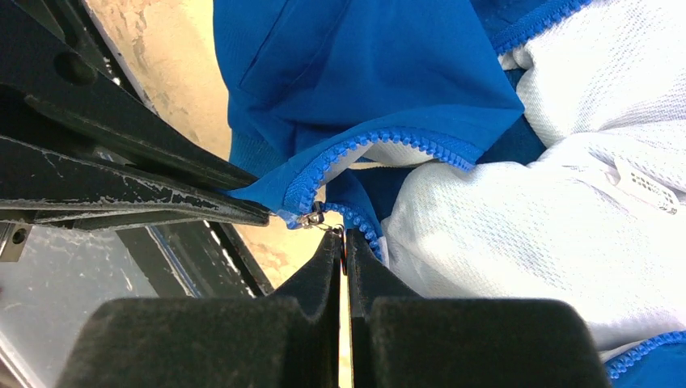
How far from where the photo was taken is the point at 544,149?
162mm

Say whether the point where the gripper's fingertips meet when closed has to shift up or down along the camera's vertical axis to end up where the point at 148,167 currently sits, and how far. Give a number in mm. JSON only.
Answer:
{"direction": "up", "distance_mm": 26}

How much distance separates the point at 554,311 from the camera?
1.33 inches

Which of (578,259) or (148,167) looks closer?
(148,167)

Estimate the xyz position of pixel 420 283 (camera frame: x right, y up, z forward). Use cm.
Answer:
(3.5, -4.1, 17.2)

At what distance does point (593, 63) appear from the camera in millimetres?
138

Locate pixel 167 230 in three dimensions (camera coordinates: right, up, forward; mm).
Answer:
(-161, -27, 310)

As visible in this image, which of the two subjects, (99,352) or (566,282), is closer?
(99,352)

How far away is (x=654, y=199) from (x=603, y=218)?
1.8cm

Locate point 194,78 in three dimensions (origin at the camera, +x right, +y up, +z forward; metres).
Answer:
(-0.110, 0.086, 0.247)

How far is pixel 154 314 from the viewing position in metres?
0.034

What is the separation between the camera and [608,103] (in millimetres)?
141

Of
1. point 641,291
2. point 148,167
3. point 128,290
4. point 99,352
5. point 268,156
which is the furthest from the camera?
point 128,290

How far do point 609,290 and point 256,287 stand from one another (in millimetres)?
250

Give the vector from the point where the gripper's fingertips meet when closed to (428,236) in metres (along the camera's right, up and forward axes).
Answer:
(0.036, -0.001, 0.003)

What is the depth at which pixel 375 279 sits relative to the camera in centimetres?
9.0

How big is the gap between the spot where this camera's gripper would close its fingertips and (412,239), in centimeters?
3.1

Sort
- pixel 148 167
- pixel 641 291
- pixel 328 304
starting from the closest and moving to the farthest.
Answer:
pixel 328 304 < pixel 148 167 < pixel 641 291

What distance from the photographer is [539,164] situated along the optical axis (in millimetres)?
147

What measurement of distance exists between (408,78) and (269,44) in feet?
0.217

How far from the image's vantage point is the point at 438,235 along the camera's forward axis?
151 millimetres

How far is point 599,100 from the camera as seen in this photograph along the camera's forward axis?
14.2cm

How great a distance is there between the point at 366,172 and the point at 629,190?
111mm

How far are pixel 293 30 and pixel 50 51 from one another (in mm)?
98

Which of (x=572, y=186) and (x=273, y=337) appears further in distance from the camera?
(x=572, y=186)

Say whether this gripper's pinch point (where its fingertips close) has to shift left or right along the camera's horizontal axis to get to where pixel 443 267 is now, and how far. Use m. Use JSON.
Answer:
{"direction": "right", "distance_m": 0.044}

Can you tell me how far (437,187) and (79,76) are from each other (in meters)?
0.128
